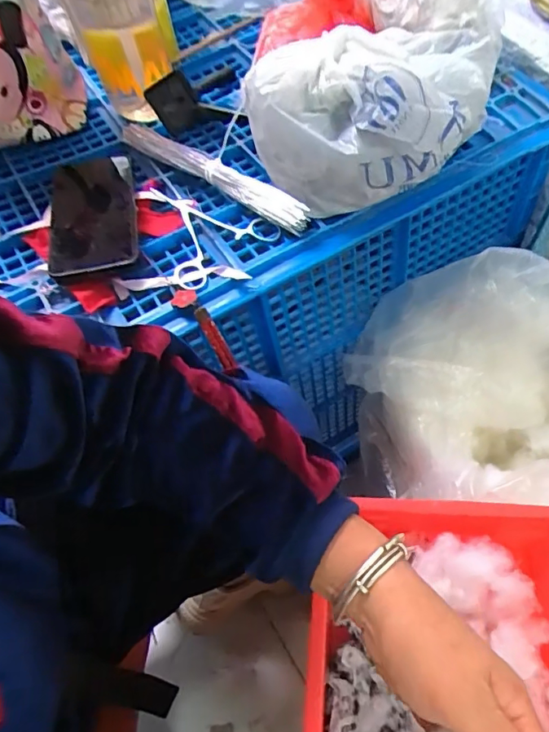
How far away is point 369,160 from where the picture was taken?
0.47m

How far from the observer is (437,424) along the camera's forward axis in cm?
54.9

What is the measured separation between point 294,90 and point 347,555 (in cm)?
39.6

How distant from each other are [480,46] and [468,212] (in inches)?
6.21

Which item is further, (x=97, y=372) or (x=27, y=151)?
(x=27, y=151)

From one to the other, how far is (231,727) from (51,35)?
89.0 cm

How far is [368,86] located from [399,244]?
0.16m

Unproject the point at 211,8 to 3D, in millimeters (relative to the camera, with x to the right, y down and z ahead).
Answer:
(-69, -444, 710)

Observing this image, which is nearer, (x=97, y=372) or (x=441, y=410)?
(x=97, y=372)

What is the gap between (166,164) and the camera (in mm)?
580

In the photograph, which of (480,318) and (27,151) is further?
(27,151)

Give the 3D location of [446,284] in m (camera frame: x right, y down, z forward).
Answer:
(0.187, -0.084, 0.526)

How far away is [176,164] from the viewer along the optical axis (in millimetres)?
570

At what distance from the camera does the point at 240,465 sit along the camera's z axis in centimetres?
31.3

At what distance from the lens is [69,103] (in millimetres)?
626

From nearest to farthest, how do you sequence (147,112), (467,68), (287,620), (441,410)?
(467,68) < (441,410) < (147,112) < (287,620)

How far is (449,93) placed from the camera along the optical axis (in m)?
0.47

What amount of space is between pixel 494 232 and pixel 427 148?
0.23 meters

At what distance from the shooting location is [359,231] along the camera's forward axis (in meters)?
0.50

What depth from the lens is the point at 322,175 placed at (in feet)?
1.57

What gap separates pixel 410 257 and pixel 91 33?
40.9 cm

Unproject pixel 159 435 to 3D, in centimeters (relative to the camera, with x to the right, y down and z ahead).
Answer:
(-6.7, 4.5, 31.9)

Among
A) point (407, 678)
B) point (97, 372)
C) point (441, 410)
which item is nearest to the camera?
point (407, 678)
